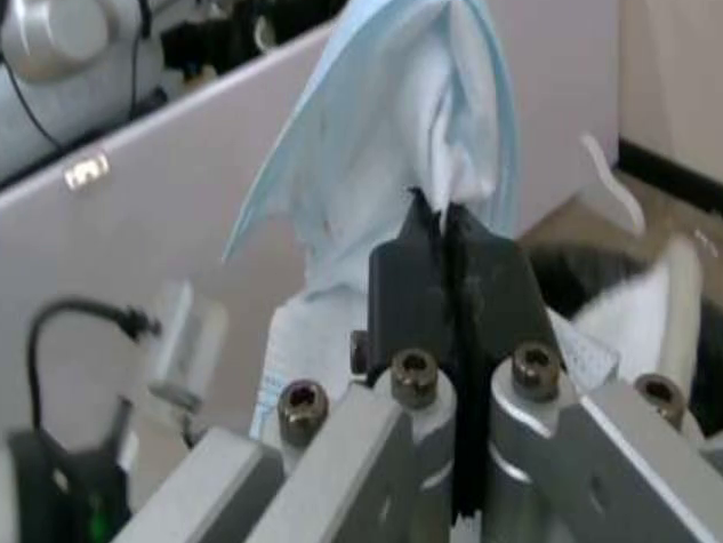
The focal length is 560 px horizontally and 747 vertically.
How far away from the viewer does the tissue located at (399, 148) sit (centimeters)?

Somewhere near 13.3 cm.

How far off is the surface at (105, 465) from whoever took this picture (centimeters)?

Looks like 23.9 cm.

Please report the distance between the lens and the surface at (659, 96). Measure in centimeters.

Its depth is about 91.6 cm.

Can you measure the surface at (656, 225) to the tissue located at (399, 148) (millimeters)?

979 mm

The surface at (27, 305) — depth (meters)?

About 0.628 m from the camera.

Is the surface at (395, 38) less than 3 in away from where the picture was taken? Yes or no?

No.

